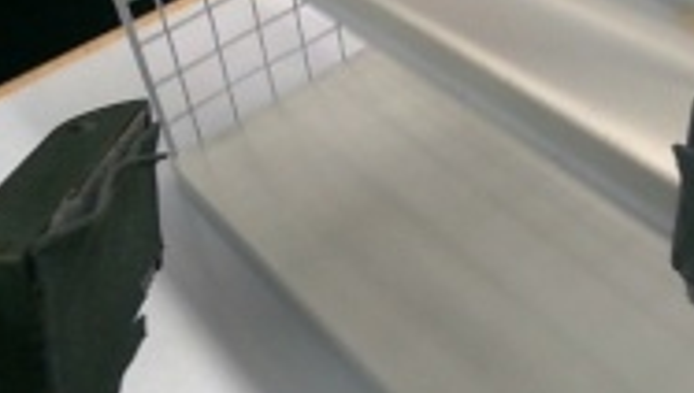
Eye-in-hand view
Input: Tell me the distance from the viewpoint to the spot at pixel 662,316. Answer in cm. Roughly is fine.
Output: 33 cm
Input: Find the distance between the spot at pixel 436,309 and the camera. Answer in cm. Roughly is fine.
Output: 35 cm
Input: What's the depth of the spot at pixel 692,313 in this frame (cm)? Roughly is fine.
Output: 33 cm
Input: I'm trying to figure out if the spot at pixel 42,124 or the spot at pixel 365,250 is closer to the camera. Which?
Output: the spot at pixel 365,250
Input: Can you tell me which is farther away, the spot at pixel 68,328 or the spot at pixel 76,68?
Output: the spot at pixel 76,68
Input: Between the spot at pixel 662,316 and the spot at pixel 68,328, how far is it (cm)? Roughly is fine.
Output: 30 cm
